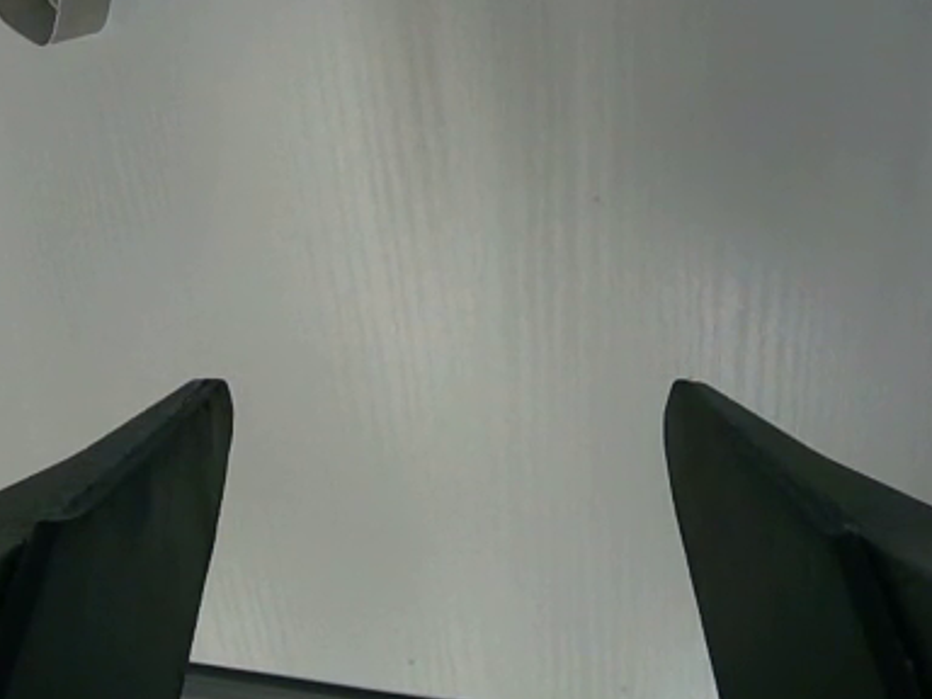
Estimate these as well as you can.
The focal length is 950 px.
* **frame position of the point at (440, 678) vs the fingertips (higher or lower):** Lower
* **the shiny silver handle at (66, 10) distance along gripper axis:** 5.2 inches
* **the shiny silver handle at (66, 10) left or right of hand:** Left
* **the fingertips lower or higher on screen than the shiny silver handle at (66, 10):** Lower
